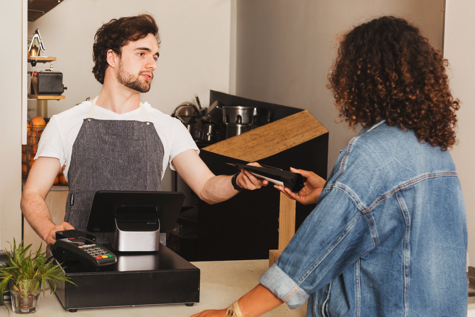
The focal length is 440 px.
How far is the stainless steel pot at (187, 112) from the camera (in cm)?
464.5
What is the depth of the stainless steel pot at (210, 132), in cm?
407.0
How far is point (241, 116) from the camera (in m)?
3.70
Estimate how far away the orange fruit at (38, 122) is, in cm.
300.4
